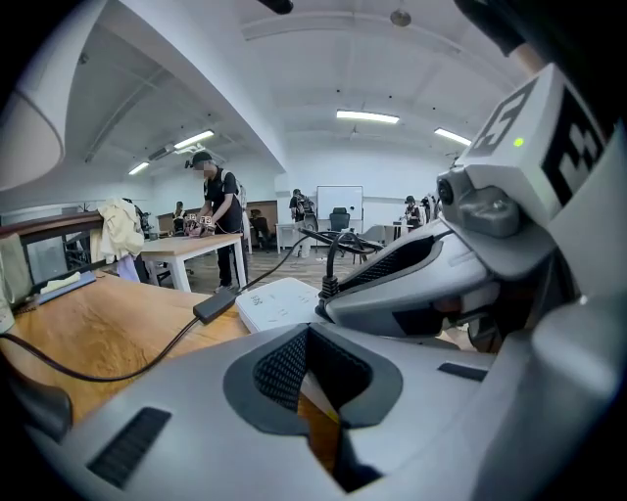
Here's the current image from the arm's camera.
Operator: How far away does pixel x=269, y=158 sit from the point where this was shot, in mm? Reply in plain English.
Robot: Pixel x=269, y=158 sits 2589 millimetres from the camera.
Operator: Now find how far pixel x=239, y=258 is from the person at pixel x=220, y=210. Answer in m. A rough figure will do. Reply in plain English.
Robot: The straight-line distance between the person at pixel x=220, y=210 and pixel x=239, y=258 is 0.52 metres.
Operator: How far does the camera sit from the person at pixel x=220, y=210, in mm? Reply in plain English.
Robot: The person at pixel x=220, y=210 lies at roughly 1316 millimetres from the camera.
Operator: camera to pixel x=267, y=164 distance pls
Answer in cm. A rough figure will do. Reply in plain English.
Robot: Seen from the camera, pixel x=267, y=164 lies at a depth of 363 centimetres.
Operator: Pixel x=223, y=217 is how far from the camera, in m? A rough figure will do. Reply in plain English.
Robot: Relative to the camera, pixel x=223, y=217 sits at a depth of 1.41 metres.
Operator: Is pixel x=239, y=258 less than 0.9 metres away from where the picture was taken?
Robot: no
